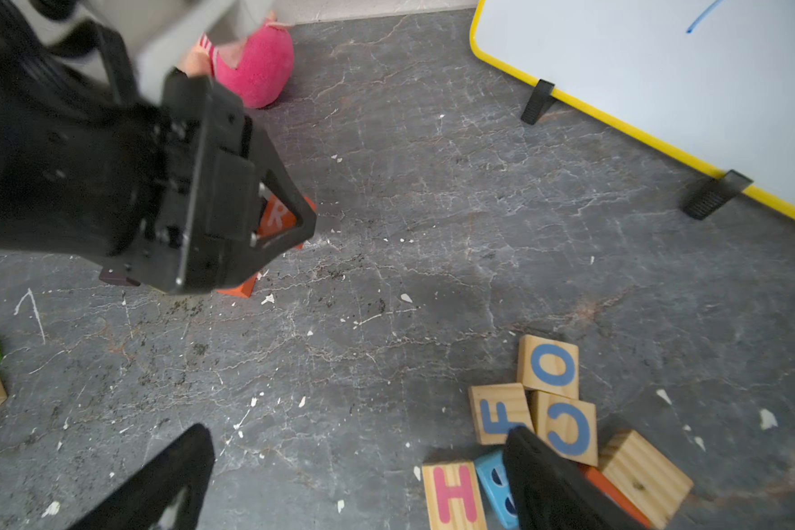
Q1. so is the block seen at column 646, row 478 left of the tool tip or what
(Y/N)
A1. N

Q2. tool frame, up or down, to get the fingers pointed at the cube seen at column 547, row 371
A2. down

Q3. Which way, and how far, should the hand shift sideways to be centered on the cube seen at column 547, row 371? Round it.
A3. 11 cm to the right

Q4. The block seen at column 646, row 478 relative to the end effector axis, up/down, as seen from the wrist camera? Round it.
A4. 7 cm down

